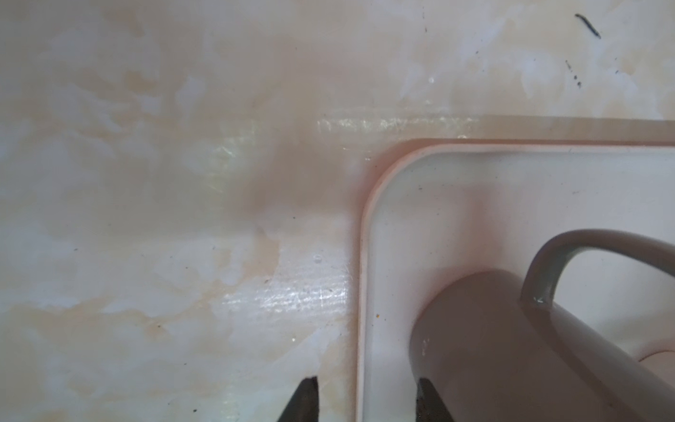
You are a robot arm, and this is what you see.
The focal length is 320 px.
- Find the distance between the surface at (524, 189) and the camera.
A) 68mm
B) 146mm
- B
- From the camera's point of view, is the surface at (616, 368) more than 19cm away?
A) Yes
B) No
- B
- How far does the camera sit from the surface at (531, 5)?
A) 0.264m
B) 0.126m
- B
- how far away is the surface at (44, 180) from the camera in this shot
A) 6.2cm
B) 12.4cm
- B
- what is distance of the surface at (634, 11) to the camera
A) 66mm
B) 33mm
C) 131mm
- C
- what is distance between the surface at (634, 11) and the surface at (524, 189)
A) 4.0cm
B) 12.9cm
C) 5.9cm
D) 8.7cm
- D
